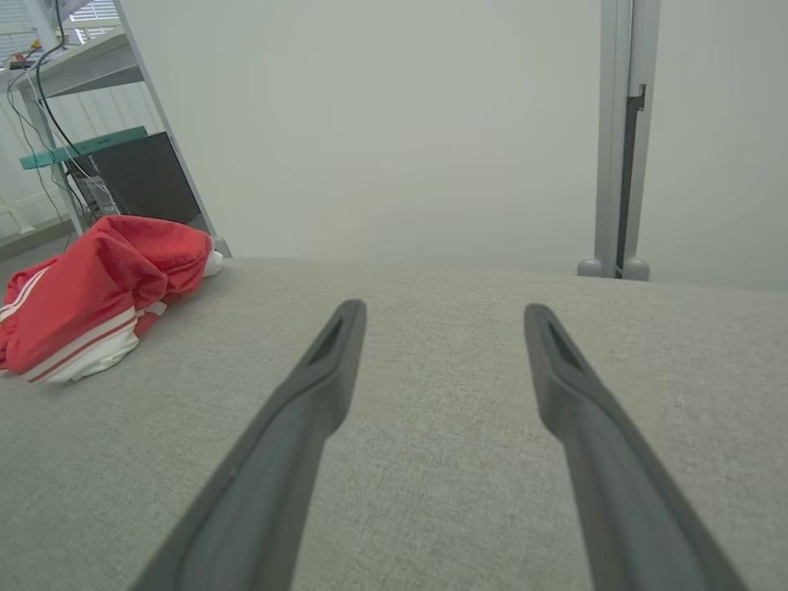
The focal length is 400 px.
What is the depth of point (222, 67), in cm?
77.9
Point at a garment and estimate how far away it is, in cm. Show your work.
Pixel: (84, 300)
Edges: (67, 252), (130, 350)
Size in the image = sqrt((130 - 67)^2 + (350 - 252)^2) = 117 px
True size ≈ 10.1 cm
Distance = focal length * true size / size in the image = 400 * 10.1 / 117 = 34.5 cm
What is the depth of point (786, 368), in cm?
24.2
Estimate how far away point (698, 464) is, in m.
0.194
